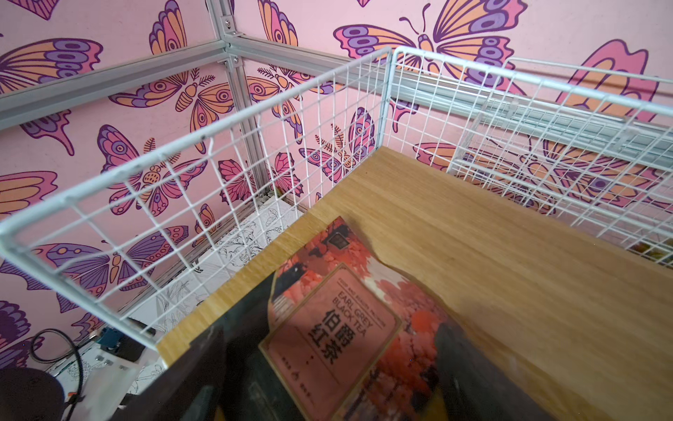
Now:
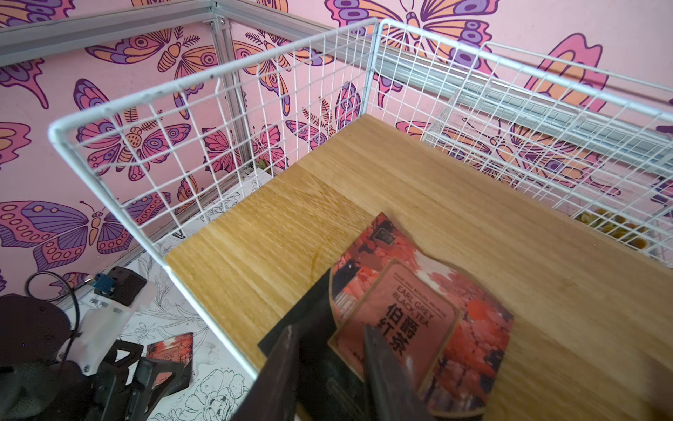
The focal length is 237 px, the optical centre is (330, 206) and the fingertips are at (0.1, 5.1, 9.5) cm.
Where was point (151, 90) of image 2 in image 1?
[131, 163]
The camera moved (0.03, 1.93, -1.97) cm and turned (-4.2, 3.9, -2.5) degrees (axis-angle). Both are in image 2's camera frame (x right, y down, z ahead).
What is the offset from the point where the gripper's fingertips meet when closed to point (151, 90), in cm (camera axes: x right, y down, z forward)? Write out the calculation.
Same point in image 1: (131, 163)
Lens distortion: small
With the camera's turn undone = (131, 163) rotated by (4.2, -3.9, 2.5) degrees = (100, 132)
Parallax in x = 100 - 151 = -51 px
Pixels from centre = 100 - 330 = -230 px
Depth = (focal length * move right - pixels from centre * move ahead) / parallax = (237 * 0.03 - (-230) * (-1.97)) / (-51) = (7.11 - 453.1) / (-51) = -445.99 / (-51) = 8.7 cm
Right of the camera: about -6.6 cm
Down from the camera: about -4.0 cm
Offset = (right, down, depth) - fingertips = (-6.6, -4.0, 8.7) - (0.1, 5.1, 9.5) = (-6.7, -9.1, -0.8) cm
Is that point where the fingertips would close? no
